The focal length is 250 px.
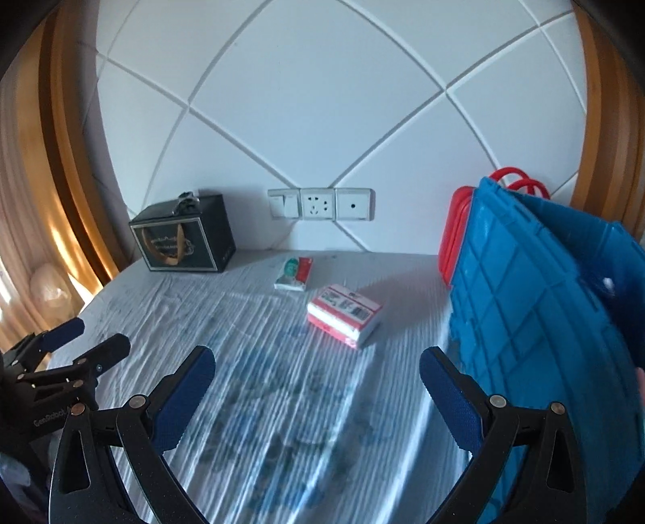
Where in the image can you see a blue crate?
[544, 322]

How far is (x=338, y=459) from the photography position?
270mm

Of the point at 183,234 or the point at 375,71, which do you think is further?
the point at 183,234

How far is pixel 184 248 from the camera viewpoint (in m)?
0.56

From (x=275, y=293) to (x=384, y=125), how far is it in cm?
44.9

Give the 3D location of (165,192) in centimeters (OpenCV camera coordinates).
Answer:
(-44.6, -24.3, 60.0)

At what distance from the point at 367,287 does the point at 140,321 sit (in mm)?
551

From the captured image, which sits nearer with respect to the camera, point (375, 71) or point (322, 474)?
point (322, 474)

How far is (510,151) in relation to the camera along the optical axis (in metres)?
0.43

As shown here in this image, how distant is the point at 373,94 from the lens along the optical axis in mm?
417

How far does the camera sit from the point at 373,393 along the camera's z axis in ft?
1.15

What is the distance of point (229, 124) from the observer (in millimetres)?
480

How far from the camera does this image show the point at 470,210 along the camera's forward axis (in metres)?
0.30

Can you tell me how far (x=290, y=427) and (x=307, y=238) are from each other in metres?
0.47

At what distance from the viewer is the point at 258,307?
1.688 ft

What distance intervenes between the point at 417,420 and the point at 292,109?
634 mm

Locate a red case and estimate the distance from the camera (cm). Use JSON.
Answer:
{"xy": [453, 241], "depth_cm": 45.7}

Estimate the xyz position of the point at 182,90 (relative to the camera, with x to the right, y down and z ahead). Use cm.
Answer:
(-33.6, -45.9, 41.7)

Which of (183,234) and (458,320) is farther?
(183,234)
